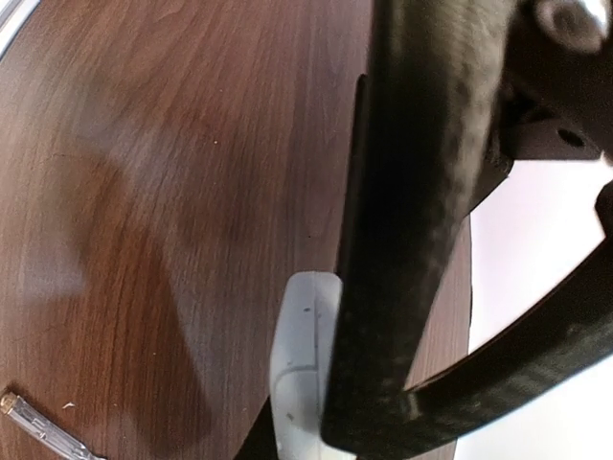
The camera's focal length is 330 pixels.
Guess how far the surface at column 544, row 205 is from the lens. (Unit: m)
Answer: 0.518 m
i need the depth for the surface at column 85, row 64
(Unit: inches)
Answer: 6.0 in
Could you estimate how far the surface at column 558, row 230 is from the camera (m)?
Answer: 0.489 m
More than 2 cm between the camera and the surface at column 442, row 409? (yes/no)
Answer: yes
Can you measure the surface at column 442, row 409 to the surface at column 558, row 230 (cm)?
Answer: 63.2 cm
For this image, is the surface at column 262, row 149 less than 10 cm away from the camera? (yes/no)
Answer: no
